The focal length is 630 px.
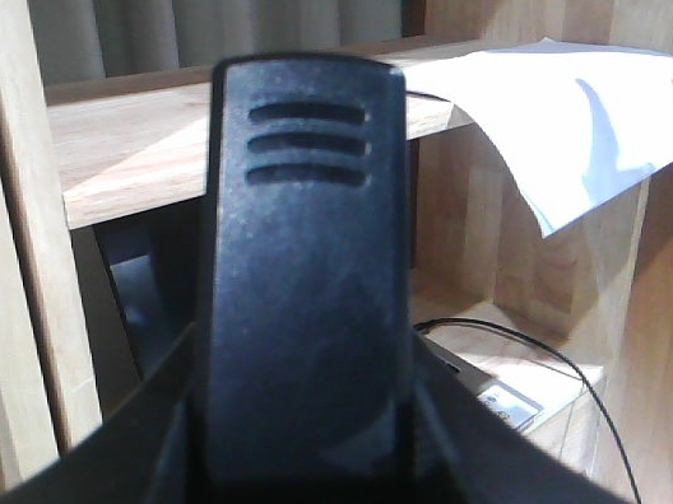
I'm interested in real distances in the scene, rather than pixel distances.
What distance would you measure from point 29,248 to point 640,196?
59.4cm

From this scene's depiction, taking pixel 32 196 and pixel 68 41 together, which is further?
pixel 68 41

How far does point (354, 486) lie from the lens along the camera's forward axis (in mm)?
86

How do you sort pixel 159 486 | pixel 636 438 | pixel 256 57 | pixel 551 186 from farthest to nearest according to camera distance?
pixel 636 438
pixel 551 186
pixel 256 57
pixel 159 486

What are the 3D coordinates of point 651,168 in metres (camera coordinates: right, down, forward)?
(0.233, -0.063, 0.483)

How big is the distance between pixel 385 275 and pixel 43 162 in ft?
0.714

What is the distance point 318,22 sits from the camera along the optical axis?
784mm

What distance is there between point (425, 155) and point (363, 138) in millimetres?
783

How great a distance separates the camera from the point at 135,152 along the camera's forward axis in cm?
33.0

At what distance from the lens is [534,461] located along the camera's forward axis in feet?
0.247

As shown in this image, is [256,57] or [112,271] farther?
[112,271]

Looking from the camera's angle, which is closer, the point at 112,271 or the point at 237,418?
the point at 237,418

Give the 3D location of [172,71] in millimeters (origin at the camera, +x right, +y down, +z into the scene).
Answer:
(-150, -165, 563)

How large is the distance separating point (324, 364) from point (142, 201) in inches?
9.06

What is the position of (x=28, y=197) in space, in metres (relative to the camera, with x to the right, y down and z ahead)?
(-0.130, -0.023, 0.260)

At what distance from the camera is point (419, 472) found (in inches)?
3.16

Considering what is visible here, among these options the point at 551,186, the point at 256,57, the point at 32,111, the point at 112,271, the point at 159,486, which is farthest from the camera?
the point at 112,271

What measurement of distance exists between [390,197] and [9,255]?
220 mm

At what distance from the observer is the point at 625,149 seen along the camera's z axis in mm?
475

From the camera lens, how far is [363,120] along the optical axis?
9.3 cm

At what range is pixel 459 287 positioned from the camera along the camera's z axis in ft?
2.891

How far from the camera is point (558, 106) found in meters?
0.458
